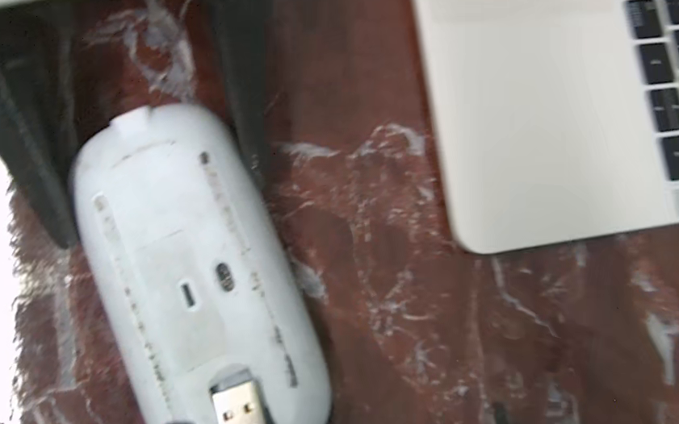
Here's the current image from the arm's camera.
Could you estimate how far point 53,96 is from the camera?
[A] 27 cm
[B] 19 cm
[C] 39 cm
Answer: B
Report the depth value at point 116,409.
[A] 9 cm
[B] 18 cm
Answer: B
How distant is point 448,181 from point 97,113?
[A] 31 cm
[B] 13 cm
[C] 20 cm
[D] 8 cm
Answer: B
